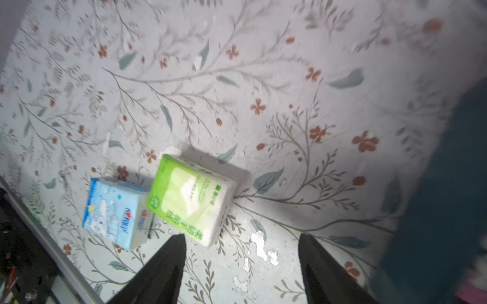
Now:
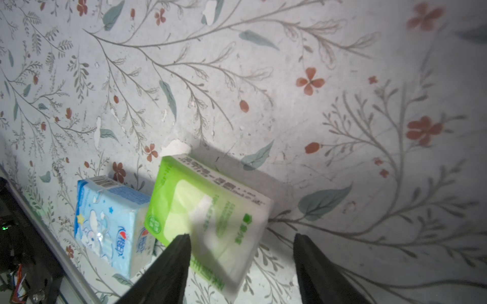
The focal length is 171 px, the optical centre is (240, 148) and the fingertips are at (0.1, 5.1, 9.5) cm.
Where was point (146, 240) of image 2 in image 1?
[144, 221]
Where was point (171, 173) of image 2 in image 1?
[168, 164]
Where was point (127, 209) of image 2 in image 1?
[132, 195]
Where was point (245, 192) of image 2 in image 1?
[218, 176]
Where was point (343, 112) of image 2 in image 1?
[277, 124]
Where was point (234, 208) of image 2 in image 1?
[210, 182]
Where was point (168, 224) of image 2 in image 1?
[165, 200]
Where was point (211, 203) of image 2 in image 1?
[195, 180]
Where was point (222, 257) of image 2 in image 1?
[202, 216]
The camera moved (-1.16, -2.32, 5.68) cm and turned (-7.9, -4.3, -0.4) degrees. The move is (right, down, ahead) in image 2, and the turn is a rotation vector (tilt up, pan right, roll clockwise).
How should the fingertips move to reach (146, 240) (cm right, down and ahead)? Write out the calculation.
In image 1: (144, 221)
Lens distortion: small
Corrected for the turn = (144, 221) rotated by (7.9, 4.3, 0.4) degrees = (164, 192)
Parallax in y = 192 - 240 = -48 px
Pixels from centre = 192 - 148 = 44 px
Depth = (focal length · move down - pixels from centre · move ahead) / parallax = (171 · (-2.32) - 44 · 5.68) / (-48) = (-396.72 - 249.92) / (-48) = -646.64 / (-48) = 13.5 cm
Right of the camera ≈ -7.5 cm
Down from the camera ≈ 6.8 cm
From the fingertips = (right, down, depth) - fingertips = (-7.5, 6.8, 13.5) - (0.1, 5.1, 9.5) = (-7.6, 1.7, 4.0) cm
Between the fingers? no
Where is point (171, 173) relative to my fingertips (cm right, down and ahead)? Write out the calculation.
In image 1: (168, 164)
Lens distortion: small
Corrected for the turn = (168, 164) rotated by (7.9, 4.3, 0.4) degrees = (183, 140)
Parallax in y = 140 - 173 = -33 px
Pixels from centre = 140 - 148 = -8 px
Depth = (focal length · move down - pixels from centre · move ahead) / parallax = (171 · (-2.32) - (-8) · 5.68) / (-33) = (-396.72 - (-45.44)) / (-33) = -351.28 / (-33) = 10.6 cm
Right of the camera ≈ -4.4 cm
Down from the camera ≈ 1.4 cm
From the fingertips = (right, down, depth) - fingertips = (-4.4, 1.4, 10.6) - (0.1, 5.1, 9.5) = (-4.5, -3.7, 1.1) cm
Between the fingers? no
